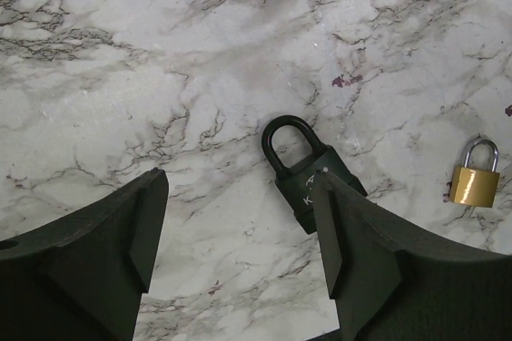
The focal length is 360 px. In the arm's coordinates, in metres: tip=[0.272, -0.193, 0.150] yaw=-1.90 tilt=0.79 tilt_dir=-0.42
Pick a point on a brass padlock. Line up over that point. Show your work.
Brass padlock: at (473, 189)
Spot straight below the gripper: (231, 143)
Error right in the image: about 0.198 m
Error up in the image: about -0.039 m
Image right, in the arm's axes = (cos(yaw), sin(yaw)) = (cos(-1.90), sin(-1.90)) = (-0.323, -0.946)
Image up, in the arm's axes = (-sin(yaw), cos(yaw)) = (0.946, -0.323)
Move = error right * image right + error up * image up = 0.198 * (-0.323, -0.946) + (-0.039) * (0.946, -0.323) = (-0.101, -0.175) m
Target = tip + move = (0.272, -0.193) + (-0.101, -0.175) = (0.171, -0.368) m
Distance to move = sqrt((-0.101)^2 + (-0.175)^2) = 0.202 m
Lined up already (within 0.02 m)? 0.202 >= 0.02, so no
